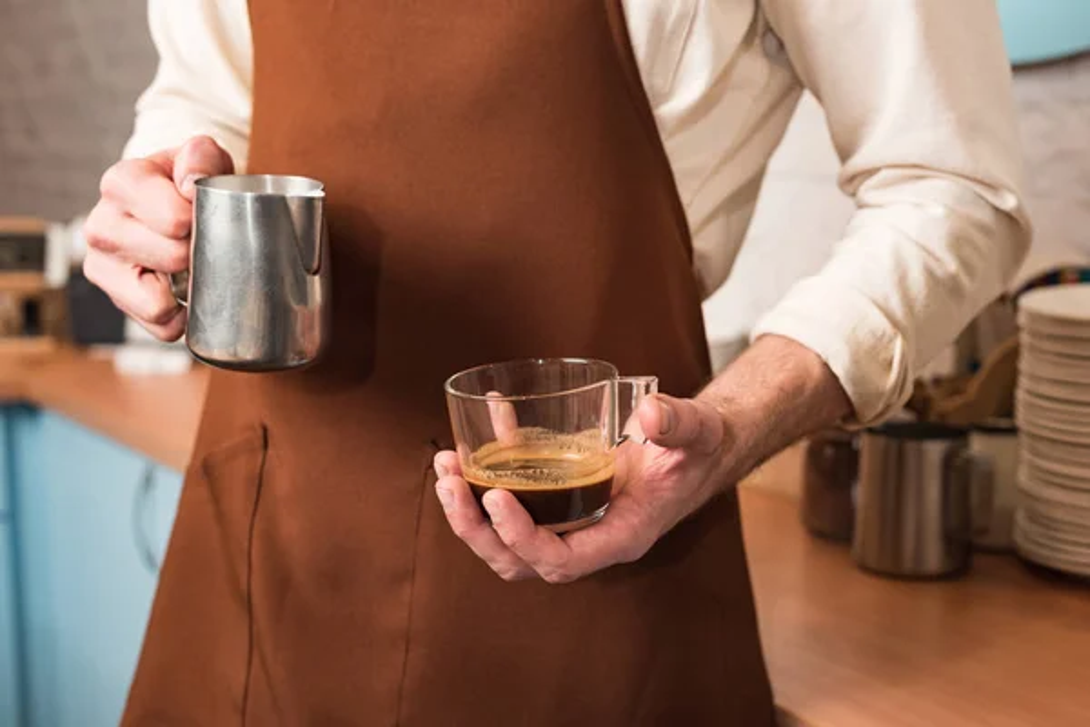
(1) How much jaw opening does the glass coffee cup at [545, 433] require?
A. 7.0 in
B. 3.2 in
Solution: B.
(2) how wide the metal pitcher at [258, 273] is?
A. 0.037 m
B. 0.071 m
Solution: B.
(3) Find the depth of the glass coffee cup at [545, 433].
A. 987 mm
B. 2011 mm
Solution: A.
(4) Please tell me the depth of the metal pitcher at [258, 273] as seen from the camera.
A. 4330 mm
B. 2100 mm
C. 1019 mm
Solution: C.
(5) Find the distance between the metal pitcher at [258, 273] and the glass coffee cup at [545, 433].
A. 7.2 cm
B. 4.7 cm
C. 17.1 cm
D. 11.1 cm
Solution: C.
